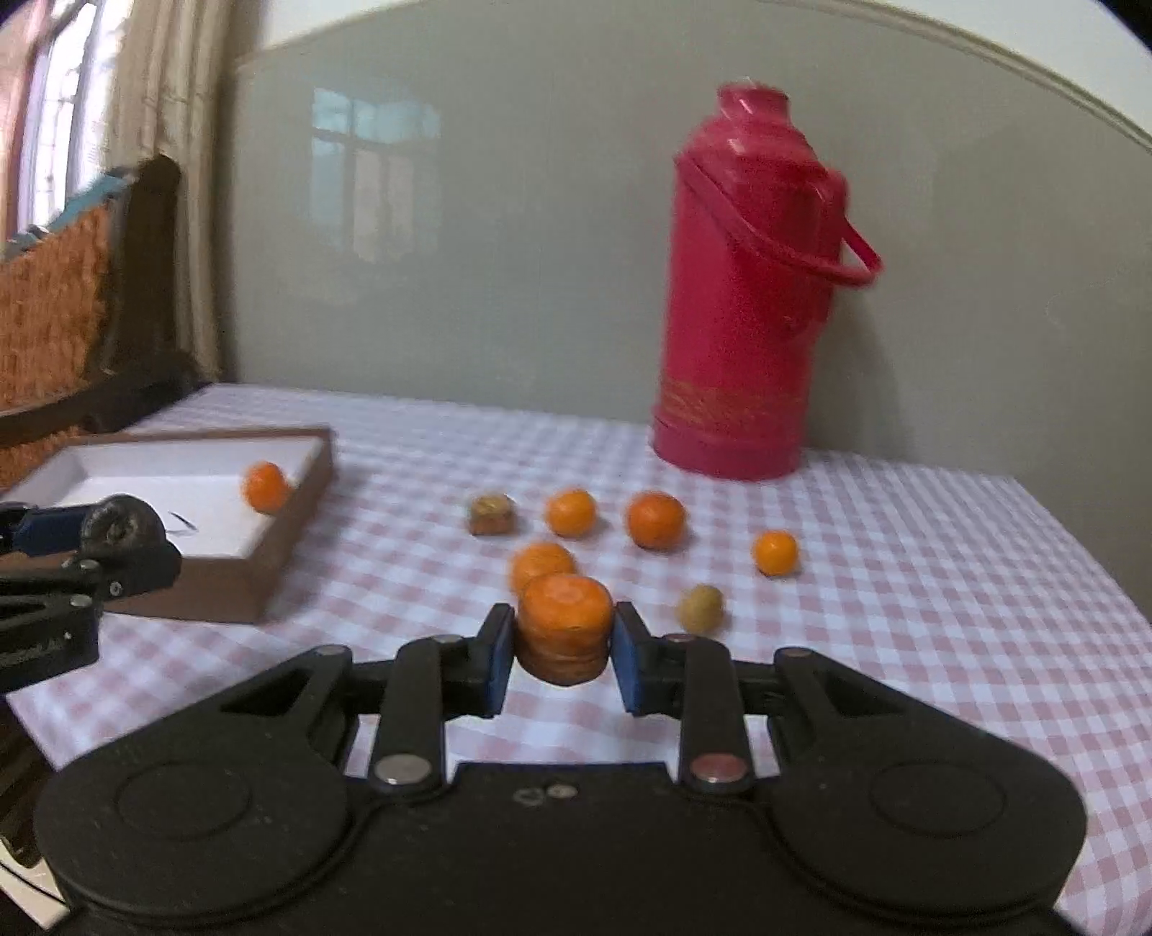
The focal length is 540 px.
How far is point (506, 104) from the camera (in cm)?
50.9
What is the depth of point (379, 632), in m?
0.268
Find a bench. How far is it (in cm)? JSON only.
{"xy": [901, 613], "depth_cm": 28.8}
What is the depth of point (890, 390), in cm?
52.3
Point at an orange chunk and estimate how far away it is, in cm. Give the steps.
Position in the image: (566, 638)
Edge pixels: (561, 685), (567, 573)
Size in pixels = sqrt((567 - 561)^2 + (685 - 573)^2) = 112 px
True size: about 2.9 cm
Depth = focal length * true size / size in pixels = 540 * 2.9 / 112 = 14.0 cm
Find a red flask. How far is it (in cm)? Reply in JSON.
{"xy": [742, 289], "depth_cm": 39.9}
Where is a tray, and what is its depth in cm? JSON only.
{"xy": [289, 533], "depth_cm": 32.0}
